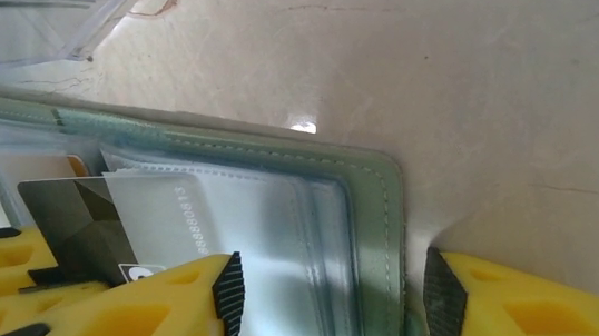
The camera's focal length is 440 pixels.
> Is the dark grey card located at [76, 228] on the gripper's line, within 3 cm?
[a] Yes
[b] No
b
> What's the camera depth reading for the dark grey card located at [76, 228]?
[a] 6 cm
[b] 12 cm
b
